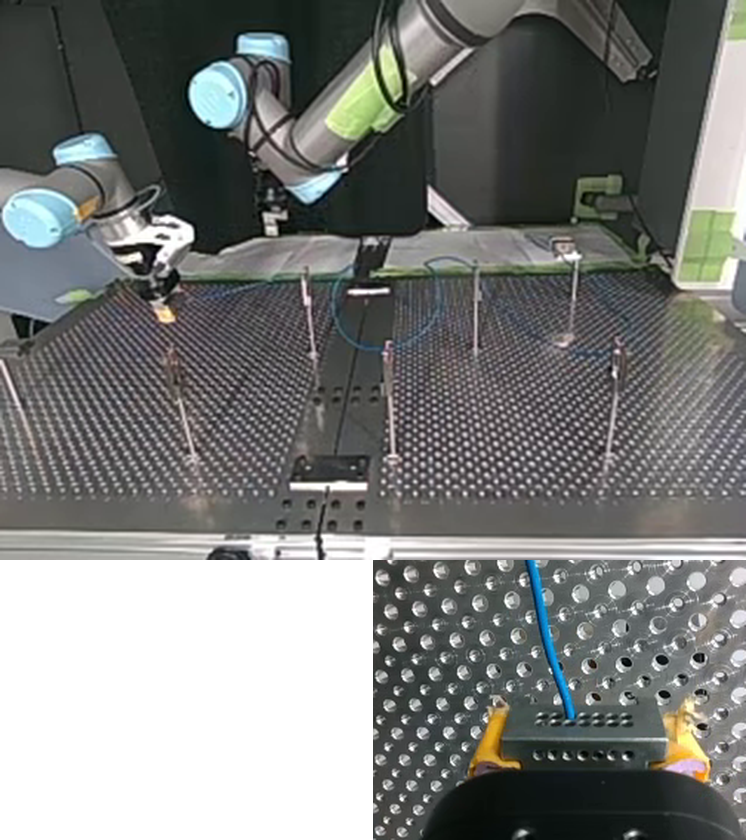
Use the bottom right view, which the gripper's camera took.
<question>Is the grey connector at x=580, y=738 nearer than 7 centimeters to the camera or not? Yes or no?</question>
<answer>No</answer>
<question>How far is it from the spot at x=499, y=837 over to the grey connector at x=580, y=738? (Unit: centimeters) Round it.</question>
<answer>4 centimeters</answer>
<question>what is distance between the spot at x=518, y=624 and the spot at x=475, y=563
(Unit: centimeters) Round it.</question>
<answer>4 centimeters</answer>
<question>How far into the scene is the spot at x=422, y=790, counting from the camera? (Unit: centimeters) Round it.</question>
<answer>32 centimeters</answer>
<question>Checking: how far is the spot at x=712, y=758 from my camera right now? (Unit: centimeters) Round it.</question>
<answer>25 centimeters</answer>
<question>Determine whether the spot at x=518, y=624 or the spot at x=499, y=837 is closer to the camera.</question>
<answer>The spot at x=499, y=837</answer>
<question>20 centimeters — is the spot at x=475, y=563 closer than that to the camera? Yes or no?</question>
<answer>No</answer>
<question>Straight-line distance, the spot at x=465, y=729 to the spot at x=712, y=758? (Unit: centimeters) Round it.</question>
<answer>16 centimeters</answer>
